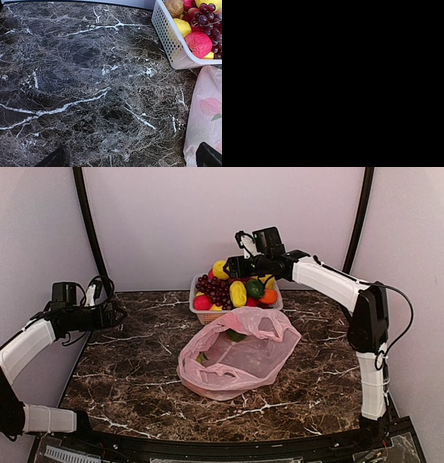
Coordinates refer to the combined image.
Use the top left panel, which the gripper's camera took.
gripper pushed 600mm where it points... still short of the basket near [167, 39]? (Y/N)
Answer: N
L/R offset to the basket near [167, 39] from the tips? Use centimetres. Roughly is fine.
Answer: The lateral move that lines the hand up with the basket near [167, 39] is 10cm to the right.
